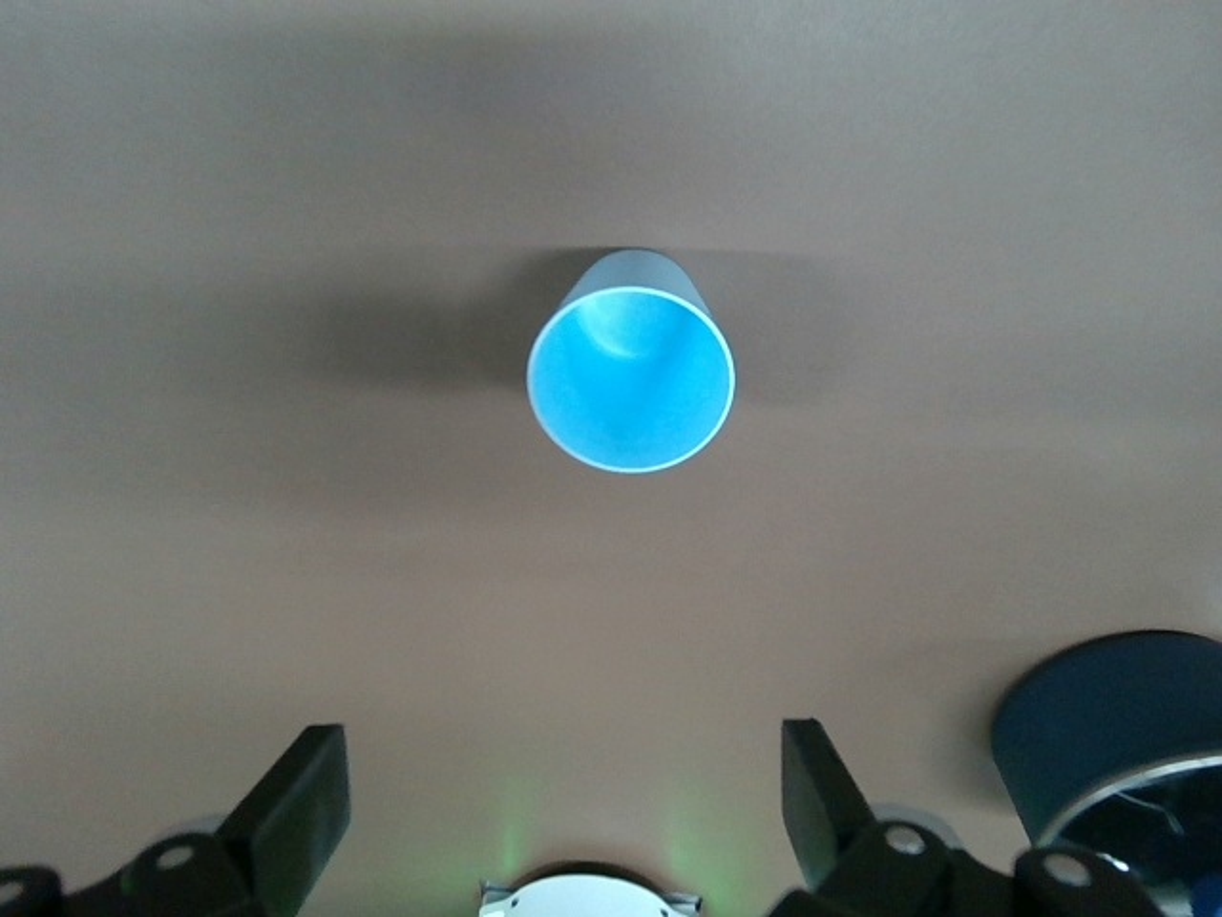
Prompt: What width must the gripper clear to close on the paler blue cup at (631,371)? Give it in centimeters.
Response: about 7.8 centimeters

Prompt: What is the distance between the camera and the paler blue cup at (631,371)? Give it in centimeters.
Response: about 35.8 centimeters

